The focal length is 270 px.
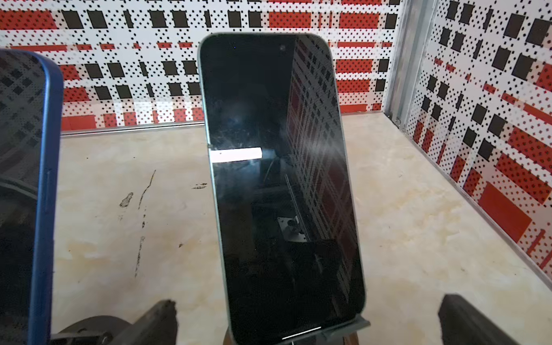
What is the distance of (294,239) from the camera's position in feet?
0.456

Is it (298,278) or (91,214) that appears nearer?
(298,278)

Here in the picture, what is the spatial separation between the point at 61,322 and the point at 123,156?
0.209 metres

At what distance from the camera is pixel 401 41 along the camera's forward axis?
1.428 ft

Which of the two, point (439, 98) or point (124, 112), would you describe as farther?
point (124, 112)

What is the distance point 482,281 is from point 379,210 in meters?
0.107

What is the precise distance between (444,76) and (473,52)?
5.9 centimetres

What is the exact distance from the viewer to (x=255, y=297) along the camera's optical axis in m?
0.134

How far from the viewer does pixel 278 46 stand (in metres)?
0.144

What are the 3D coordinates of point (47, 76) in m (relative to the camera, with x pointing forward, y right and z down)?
(0.126, -0.094, -0.038)

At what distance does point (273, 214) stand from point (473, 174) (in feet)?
1.158

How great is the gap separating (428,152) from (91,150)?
1.687ft

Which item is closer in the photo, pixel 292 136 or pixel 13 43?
pixel 292 136

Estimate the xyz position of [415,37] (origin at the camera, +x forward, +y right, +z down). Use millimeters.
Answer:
(411, 227, -205)

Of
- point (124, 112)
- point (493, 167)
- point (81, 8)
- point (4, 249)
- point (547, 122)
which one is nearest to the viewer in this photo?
point (4, 249)

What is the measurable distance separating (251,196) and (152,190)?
0.761 ft

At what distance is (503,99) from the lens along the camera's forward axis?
29.5 cm

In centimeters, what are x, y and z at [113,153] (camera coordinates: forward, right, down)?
(39.5, -21.4, -2.5)

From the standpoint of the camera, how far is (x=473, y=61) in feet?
1.084

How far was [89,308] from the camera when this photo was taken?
230 mm

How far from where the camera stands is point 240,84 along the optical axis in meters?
0.140

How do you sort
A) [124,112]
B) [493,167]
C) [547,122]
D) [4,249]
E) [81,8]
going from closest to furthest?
[4,249], [547,122], [493,167], [81,8], [124,112]

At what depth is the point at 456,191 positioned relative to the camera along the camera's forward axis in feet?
0.993
